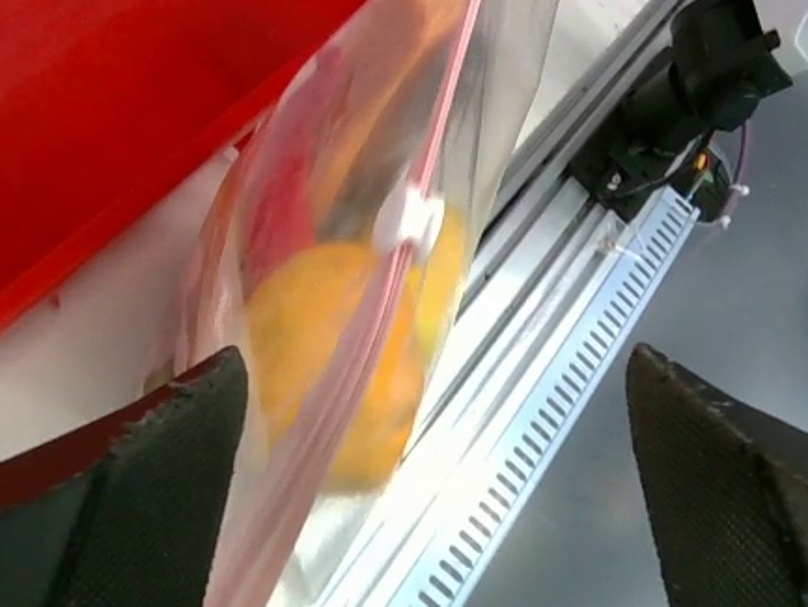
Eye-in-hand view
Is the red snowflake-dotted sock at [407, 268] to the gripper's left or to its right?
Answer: No red snowflake-dotted sock in view.
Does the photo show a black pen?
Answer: No.
